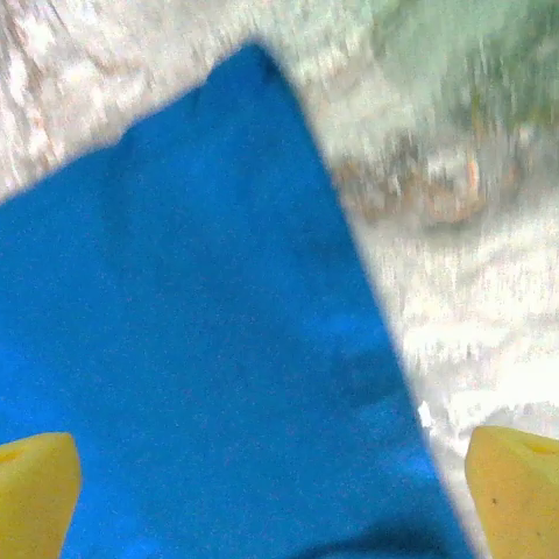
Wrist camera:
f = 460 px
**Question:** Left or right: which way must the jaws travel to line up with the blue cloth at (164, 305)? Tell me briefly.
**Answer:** Left, no doubt.

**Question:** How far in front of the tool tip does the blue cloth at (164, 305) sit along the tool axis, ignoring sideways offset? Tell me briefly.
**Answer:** 8.1cm from the fingertips.

